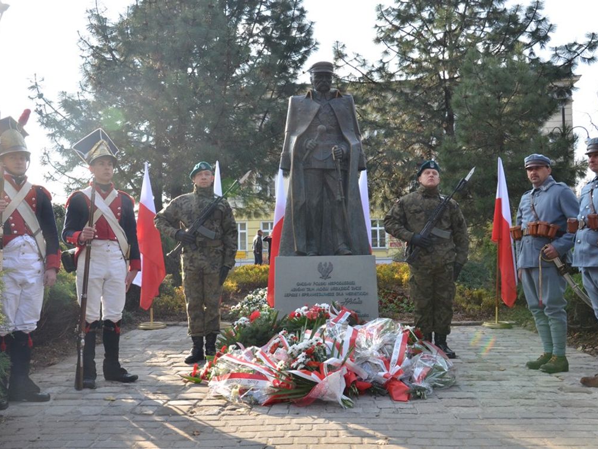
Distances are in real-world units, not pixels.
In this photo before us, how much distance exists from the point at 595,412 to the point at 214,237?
3925mm

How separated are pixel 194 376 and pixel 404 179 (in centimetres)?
1291

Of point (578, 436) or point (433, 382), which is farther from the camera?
point (433, 382)

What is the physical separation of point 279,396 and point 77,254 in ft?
7.51

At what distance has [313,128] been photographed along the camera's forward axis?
6.97 m

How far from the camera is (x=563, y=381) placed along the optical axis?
5.31m

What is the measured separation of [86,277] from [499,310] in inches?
301

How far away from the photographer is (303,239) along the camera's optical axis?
684 centimetres

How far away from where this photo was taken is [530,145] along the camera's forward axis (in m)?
12.9

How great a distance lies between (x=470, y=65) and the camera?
47.6ft

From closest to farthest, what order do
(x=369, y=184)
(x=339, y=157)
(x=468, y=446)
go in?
(x=468, y=446) < (x=339, y=157) < (x=369, y=184)

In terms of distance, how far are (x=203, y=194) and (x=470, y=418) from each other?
12.6 feet

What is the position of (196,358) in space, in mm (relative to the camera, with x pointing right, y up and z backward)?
(-1108, -1448, -6465)

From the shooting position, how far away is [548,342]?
596cm

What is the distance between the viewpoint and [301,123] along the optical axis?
22.7 feet

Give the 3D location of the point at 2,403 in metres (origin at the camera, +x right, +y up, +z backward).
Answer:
(-2.26, -1.36, -4.56)

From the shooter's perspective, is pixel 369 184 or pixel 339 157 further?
pixel 369 184

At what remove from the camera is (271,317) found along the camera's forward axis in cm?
579

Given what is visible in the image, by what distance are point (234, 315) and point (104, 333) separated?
178 inches

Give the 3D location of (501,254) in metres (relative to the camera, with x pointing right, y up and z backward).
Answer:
(2.81, -0.41, -8.33)

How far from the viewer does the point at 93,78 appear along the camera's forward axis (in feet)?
46.2

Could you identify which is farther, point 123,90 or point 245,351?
point 123,90

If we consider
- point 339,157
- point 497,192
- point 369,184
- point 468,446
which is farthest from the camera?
point 369,184
